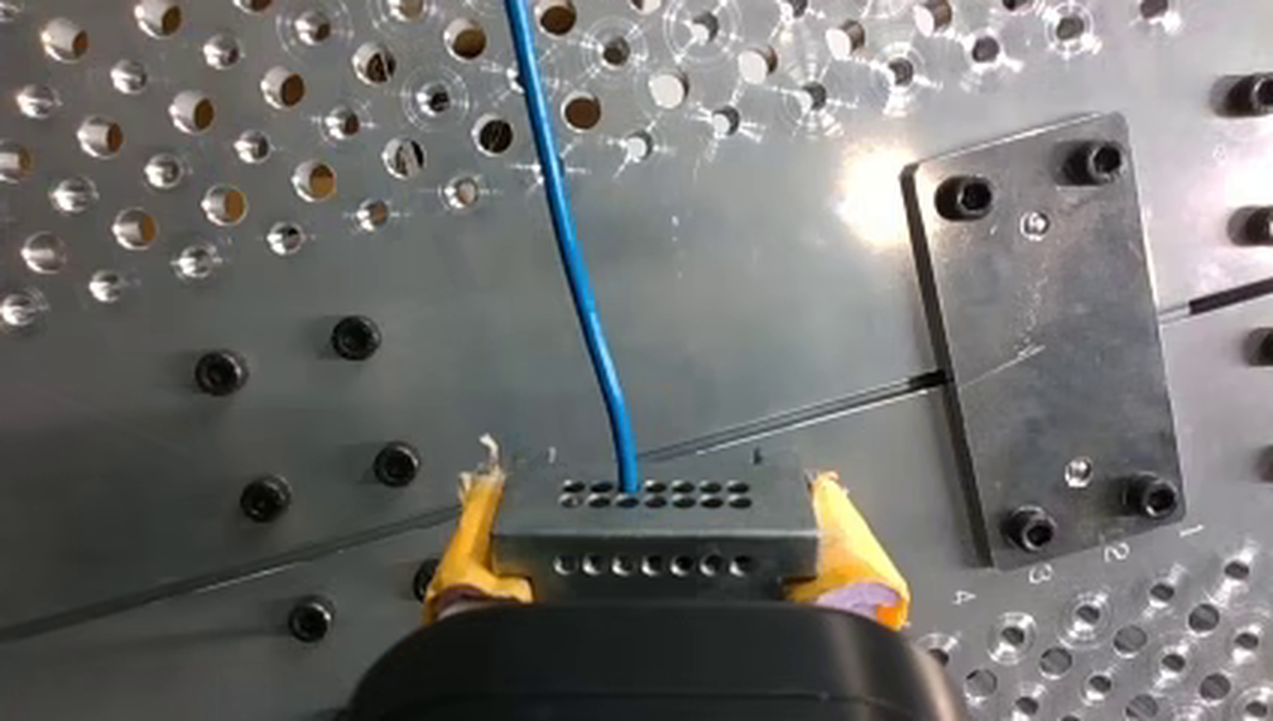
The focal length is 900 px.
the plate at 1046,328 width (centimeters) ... 5.1
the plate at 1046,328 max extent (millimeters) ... 100
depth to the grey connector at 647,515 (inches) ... 4.5
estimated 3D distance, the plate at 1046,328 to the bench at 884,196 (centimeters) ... 4.9
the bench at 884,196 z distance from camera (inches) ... 8.2
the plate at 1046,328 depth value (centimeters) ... 21.1
